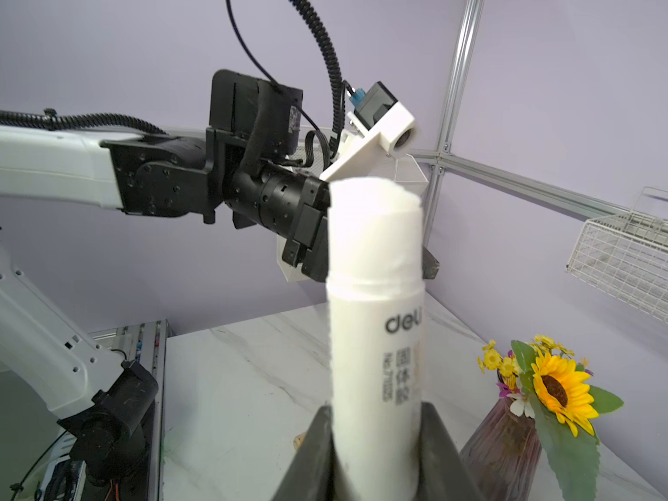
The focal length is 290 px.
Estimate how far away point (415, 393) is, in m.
0.069
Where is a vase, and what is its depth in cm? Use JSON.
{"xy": [501, 452], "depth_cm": 39.7}
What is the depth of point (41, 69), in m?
0.449
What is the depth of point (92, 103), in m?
0.489
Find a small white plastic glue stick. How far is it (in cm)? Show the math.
Position in the image: (374, 283)
Opposite edges: (330, 348), (420, 348)
Apparent size = 420 − 330 = 90 px
True size ≈ 2.1 cm
Depth = focal length × true size / apparent size = 290 × 2.1 / 90 = 6.8 cm
